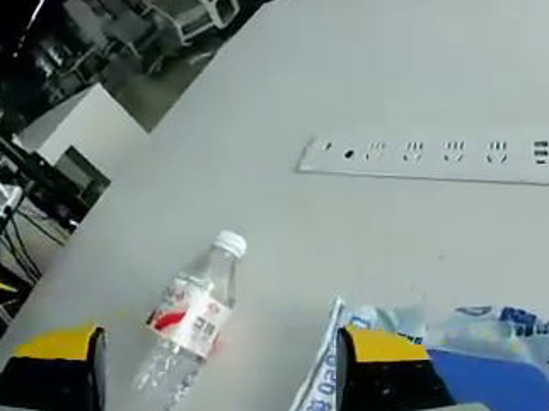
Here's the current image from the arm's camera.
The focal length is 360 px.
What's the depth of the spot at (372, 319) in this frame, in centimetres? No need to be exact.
23
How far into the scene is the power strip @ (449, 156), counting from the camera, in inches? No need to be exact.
12
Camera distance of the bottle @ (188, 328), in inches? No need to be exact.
11
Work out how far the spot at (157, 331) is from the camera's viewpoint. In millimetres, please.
275
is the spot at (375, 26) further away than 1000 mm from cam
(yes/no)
No.
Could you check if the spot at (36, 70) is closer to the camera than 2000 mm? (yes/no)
No.
